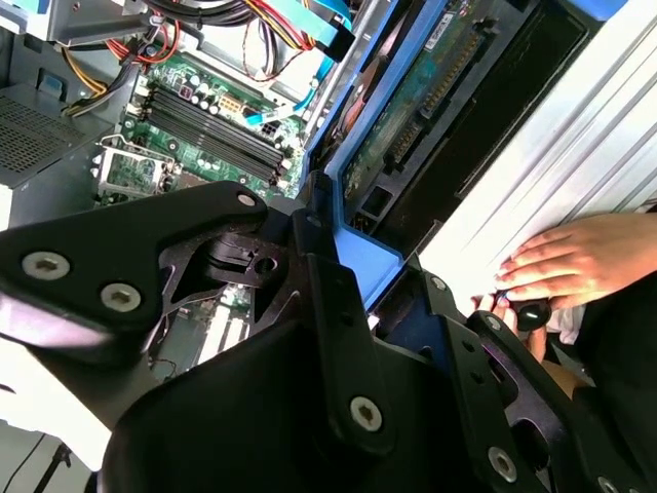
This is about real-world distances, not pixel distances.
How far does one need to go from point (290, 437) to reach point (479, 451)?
33 millimetres

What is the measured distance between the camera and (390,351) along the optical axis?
9.1cm

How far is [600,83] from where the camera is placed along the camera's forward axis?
0.38 metres

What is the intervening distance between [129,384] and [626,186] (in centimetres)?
51.5

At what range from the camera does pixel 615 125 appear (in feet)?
1.31

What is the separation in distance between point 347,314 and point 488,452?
1.39 inches

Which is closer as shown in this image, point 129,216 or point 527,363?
point 129,216

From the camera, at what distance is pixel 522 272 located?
0.46 metres

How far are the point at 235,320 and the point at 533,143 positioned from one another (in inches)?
15.19

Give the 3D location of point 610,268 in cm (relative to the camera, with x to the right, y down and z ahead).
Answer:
(28.9, 2.5, 41.0)

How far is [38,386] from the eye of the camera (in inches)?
2.54

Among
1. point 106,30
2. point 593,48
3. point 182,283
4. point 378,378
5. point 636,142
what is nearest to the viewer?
point 378,378

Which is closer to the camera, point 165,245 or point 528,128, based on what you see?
point 165,245

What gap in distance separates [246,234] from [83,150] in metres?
0.32

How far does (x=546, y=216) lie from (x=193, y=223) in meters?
0.46

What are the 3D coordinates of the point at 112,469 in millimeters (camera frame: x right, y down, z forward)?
(-27, 28, 50)

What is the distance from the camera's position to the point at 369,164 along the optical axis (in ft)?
0.45

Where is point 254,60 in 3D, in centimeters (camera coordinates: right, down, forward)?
(-6.6, -16.6, 36.5)

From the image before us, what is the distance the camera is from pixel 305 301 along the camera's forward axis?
0.09 metres

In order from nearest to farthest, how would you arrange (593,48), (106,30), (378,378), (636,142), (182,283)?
(378,378) → (182,283) → (106,30) → (593,48) → (636,142)

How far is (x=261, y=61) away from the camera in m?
0.36

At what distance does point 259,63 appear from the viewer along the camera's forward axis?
1.198 feet

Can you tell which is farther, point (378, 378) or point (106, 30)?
point (106, 30)
